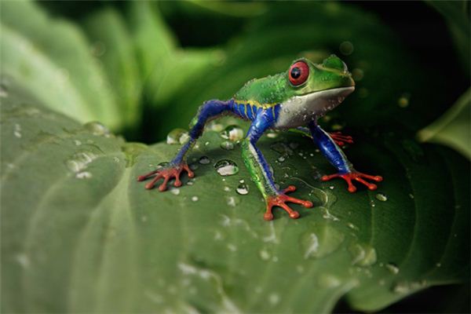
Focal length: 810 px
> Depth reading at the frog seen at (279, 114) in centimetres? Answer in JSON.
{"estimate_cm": 18.0}
